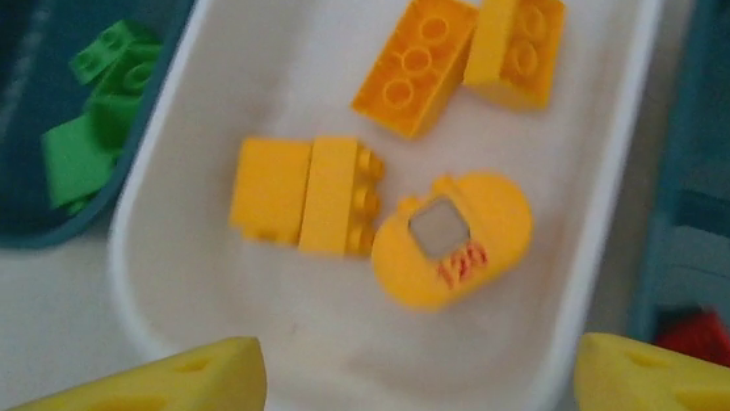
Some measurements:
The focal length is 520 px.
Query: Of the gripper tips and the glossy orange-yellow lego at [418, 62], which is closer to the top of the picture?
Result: The glossy orange-yellow lego at [418, 62] is nearer the top of the picture than the gripper tips.
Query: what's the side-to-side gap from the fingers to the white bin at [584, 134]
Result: 7.0 centimetres right, more or less.
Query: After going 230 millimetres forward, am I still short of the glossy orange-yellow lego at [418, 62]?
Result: No
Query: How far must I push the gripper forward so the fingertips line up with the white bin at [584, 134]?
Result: About 13.1 centimetres along the axis.
